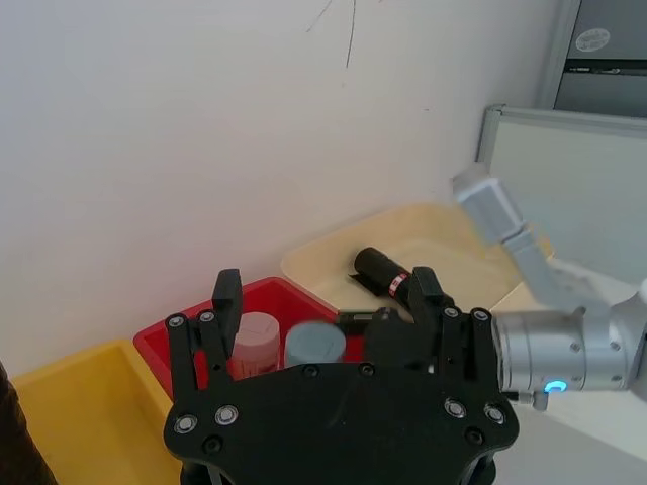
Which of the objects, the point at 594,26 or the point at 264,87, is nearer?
the point at 264,87

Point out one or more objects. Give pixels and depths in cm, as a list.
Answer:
- grey cabinet (604, 56): 89.0 cm

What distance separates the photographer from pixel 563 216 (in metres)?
0.802

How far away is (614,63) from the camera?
88.2 cm

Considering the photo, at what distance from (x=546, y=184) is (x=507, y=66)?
27.7cm

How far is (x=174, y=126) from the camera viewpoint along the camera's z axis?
42.3 centimetres

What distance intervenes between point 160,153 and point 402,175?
45.6 cm

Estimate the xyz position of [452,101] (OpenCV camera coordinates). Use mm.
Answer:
(251, -275, 764)

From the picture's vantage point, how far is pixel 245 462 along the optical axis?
0.102 m

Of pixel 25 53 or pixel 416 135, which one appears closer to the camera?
pixel 25 53

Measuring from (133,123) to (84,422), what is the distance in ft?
1.015

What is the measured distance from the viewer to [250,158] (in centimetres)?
50.2

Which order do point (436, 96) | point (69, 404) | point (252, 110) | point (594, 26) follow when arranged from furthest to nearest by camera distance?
point (594, 26), point (436, 96), point (252, 110), point (69, 404)

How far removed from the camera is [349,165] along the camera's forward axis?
0.633 m

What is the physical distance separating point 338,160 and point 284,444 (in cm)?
54.0

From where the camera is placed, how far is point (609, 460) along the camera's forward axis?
1.270 feet

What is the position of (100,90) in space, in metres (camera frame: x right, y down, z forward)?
(-0.206, -0.143, 0.366)

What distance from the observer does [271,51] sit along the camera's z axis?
474 millimetres
